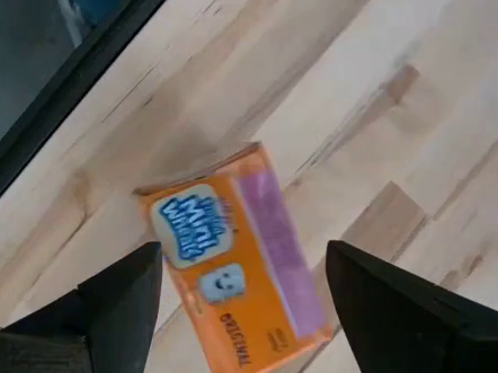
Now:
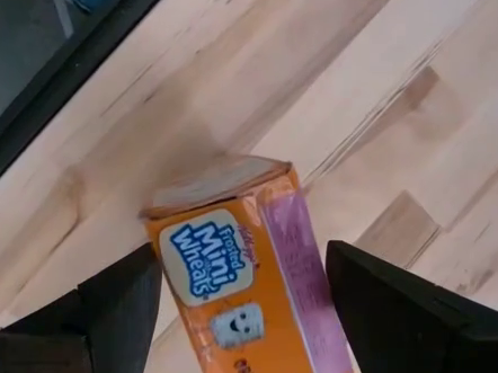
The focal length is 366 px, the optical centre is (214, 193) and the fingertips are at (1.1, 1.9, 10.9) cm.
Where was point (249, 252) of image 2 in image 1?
[228, 219]
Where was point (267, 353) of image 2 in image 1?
[249, 307]
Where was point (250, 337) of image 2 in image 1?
[233, 293]
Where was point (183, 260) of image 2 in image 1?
[171, 228]
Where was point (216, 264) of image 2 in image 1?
[200, 230]
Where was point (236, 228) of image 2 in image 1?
[215, 199]
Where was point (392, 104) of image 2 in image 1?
[374, 100]
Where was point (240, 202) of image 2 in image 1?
[218, 176]
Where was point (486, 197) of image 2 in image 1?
[471, 185]
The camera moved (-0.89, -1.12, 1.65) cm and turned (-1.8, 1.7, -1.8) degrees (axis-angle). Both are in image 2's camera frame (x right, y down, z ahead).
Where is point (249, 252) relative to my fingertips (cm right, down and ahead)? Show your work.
In image 1: (228, 219)
Lens distortion: small
Corrected for the turn = (228, 219) rotated by (1.8, -1.7, 1.8) degrees = (216, 208)
Shift in y = 208 - 252 = -44 px
Pixels from centre = 208 - 193 = 15 px
Depth = (focal length * move down - pixels from centre * move ahead) / shift = (366 * (-1.12) - 15 * 1.65) / (-44) = (-409.92 - 24.75) / (-44) = -434.67 / (-44) = 9.9 cm
Right of the camera = (x - centre x) * depth / focal length = (249 - 214) * 9.9 / 366 = 0.9 cm
Down from the camera = (y - centre y) * depth / focal length = (252 - 193) * 9.9 / 366 = 1.6 cm
From the fingertips = (right, down, depth) - fingertips = (0.9, 1.6, 9.9) - (1.1, 1.9, 10.9) = (-0.2, -0.3, -1.0) cm
Between the fingers? yes
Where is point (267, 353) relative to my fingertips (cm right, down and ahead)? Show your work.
In image 1: (249, 307)
Lens distortion: small
Corrected for the turn = (249, 307) rotated by (1.8, -1.7, 1.8) degrees = (234, 295)
Shift in y = 295 - 353 = -58 px
Pixels from centre = 295 - 193 = 102 px
Depth = (focal length * move down - pixels from centre * move ahead) / shift = (366 * (-1.12) - 102 * 1.65) / (-58) = (-409.92 - 168.3) / (-58) = -578.22 / (-58) = 10.0 cm
Right of the camera = (x - centre x) * depth / focal length = (267 - 214) * 10.0 / 366 = 1.4 cm
Down from the camera = (y - centre y) * depth / focal length = (353 - 193) * 10.0 / 366 = 4.4 cm
From the fingertips = (right, down, depth) - fingertips = (1.4, 4.4, 10.0) - (1.1, 1.9, 10.9) = (0.3, 2.5, -0.9) cm
Between the fingers? no
